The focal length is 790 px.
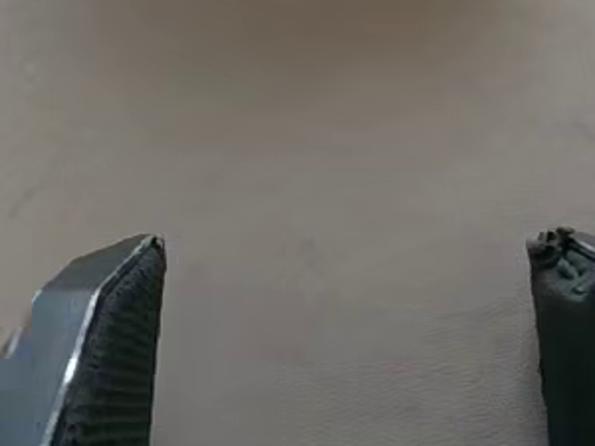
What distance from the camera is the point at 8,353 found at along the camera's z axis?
0.229 ft

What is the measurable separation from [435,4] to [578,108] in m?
0.034

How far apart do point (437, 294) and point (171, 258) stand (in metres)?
0.038

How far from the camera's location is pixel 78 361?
7.0 cm

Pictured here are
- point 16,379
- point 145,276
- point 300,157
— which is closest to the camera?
point 16,379

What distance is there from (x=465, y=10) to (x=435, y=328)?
63 millimetres

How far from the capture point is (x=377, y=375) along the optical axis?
100 millimetres

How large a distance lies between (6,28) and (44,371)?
0.111m

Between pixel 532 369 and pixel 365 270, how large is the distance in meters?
0.025

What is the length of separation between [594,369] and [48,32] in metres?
0.122

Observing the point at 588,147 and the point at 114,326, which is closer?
the point at 114,326

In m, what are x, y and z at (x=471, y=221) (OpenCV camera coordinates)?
(0.025, 0.000, 0.112)

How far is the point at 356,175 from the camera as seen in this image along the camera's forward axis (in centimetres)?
11.9

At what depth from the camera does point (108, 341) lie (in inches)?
2.97

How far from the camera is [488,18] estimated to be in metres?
0.136

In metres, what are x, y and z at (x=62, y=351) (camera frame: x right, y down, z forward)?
(-0.021, 0.011, 0.069)

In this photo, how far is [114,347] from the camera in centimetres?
7.7

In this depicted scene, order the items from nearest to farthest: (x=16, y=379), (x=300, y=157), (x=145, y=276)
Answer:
(x=16, y=379), (x=145, y=276), (x=300, y=157)

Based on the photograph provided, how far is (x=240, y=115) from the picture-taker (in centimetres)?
13.0

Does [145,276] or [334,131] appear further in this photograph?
[334,131]

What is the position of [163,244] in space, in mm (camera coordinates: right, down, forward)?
(-18, 3, 106)

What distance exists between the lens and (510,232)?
110 mm

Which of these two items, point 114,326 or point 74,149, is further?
point 74,149
